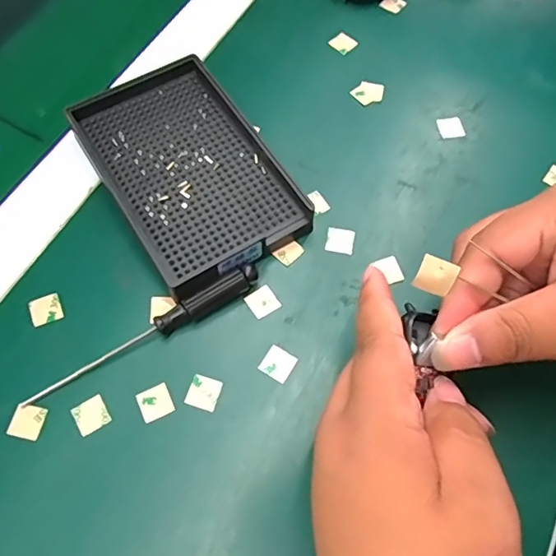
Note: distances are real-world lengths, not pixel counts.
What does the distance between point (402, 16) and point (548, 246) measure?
247mm

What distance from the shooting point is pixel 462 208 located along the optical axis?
31.0cm

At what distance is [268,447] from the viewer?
24.9 centimetres

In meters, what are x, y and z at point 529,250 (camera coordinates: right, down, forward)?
(0.104, -0.011, 0.210)

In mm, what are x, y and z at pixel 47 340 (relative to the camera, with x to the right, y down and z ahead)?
(-121, 33, 267)

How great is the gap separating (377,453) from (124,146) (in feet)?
0.74

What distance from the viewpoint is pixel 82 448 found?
24.7cm

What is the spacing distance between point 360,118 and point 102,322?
0.21m

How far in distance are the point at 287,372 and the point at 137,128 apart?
173 mm

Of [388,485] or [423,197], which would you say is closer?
[388,485]

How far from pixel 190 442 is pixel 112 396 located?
0.05 m

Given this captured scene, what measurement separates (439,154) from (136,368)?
0.23m

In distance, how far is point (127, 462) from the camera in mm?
244

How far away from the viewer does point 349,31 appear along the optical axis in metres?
0.37

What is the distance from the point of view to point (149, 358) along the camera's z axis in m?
0.27

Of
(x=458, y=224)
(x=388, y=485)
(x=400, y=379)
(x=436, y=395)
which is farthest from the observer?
(x=458, y=224)

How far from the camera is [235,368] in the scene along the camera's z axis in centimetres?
26.3

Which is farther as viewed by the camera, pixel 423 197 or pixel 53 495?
pixel 423 197

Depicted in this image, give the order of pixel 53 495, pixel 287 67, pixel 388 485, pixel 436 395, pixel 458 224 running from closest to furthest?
pixel 388 485
pixel 436 395
pixel 53 495
pixel 458 224
pixel 287 67

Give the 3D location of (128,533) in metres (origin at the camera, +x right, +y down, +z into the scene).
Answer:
(-0.068, 0.117, 0.233)

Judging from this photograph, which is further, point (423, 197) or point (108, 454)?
point (423, 197)

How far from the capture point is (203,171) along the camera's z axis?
0.30 m

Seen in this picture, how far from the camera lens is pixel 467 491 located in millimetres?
169
